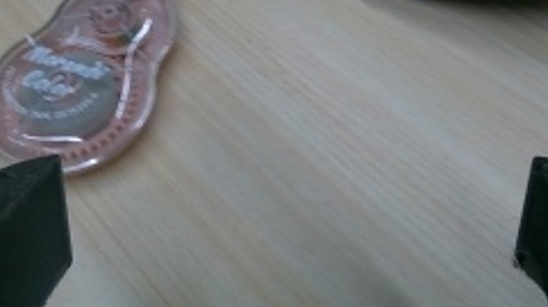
How far back from the lens is the pink correction tape at x=71, y=83? No need to be exact.
Answer: 149 millimeters
